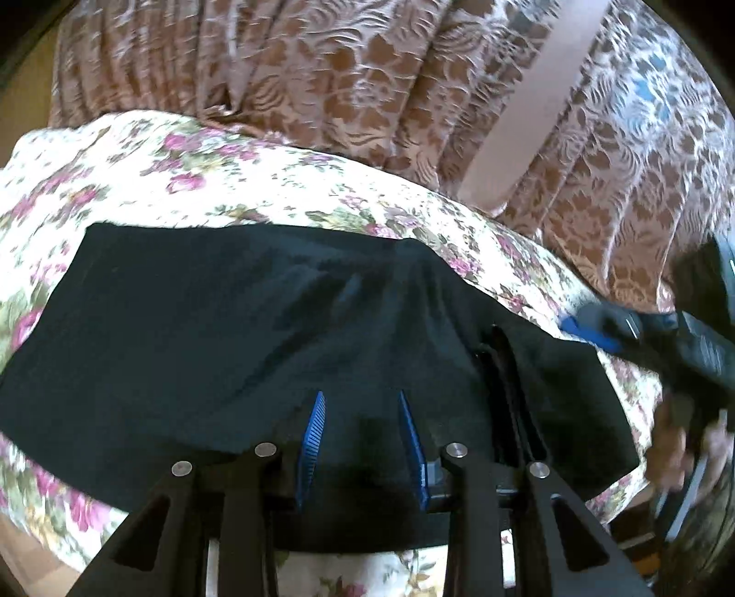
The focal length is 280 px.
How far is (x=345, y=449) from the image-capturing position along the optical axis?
142 millimetres

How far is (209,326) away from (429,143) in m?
0.476

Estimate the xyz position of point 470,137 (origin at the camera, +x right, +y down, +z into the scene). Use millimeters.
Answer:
(217, -364, 448)

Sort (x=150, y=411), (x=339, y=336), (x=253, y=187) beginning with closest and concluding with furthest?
(x=150, y=411), (x=339, y=336), (x=253, y=187)

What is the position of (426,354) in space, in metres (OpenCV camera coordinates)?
(0.046, 0.025, 0.198)

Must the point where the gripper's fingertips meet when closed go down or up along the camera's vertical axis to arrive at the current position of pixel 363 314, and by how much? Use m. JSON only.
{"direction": "up", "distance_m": 0.039}

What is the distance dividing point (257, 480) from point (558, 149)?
26.17 inches

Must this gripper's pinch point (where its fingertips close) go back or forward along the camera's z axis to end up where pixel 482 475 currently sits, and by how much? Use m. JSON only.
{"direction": "back", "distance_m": 0.066}

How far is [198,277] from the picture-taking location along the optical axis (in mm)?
167

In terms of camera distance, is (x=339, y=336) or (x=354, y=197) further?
(x=354, y=197)

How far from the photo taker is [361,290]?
206 millimetres

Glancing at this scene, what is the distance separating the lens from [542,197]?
0.507 metres

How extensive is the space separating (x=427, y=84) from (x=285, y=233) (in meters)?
0.395

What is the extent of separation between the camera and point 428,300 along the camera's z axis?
0.743 feet

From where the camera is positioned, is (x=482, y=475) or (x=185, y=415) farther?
(x=185, y=415)

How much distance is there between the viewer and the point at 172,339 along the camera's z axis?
0.459 ft

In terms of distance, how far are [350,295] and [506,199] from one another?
1.576 ft

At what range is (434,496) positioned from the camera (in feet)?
0.210

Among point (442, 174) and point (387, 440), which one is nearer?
point (387, 440)

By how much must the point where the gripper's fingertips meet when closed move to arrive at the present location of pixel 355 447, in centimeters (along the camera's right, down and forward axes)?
(-0.3, 3.6, 1.4)

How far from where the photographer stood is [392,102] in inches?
14.46

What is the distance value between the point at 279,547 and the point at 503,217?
2.330 feet

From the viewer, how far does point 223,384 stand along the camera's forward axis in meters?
0.137

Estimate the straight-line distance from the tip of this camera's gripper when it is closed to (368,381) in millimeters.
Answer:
42

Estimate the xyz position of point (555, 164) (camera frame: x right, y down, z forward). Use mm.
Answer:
(408, -327, 423)

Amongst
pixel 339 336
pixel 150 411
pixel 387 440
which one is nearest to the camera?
pixel 150 411

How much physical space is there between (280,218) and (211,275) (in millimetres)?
124
